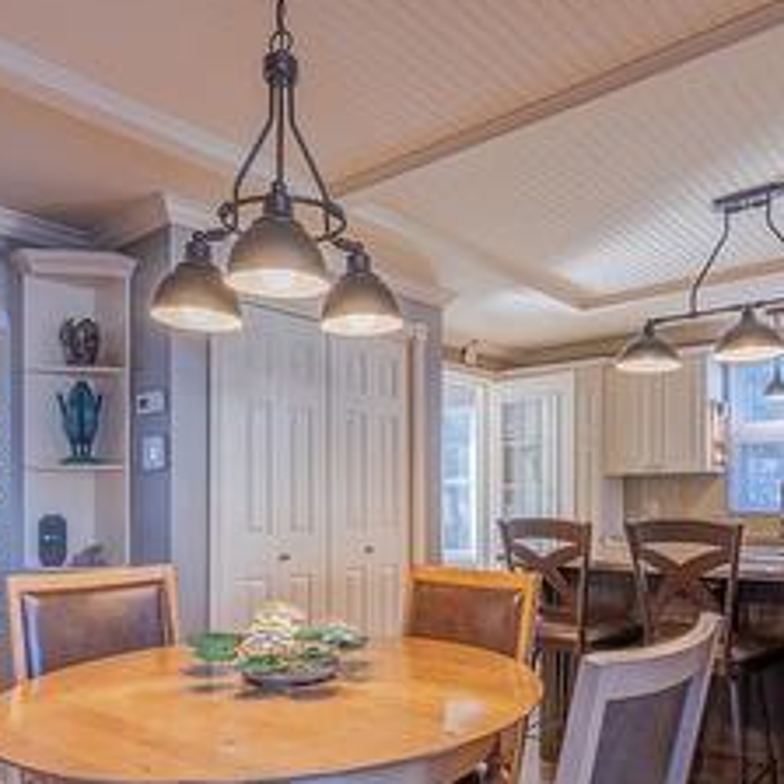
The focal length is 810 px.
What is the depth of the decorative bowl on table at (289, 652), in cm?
175.3
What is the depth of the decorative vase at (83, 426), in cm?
352.1
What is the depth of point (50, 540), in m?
3.52
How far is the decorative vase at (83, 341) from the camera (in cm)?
353.1
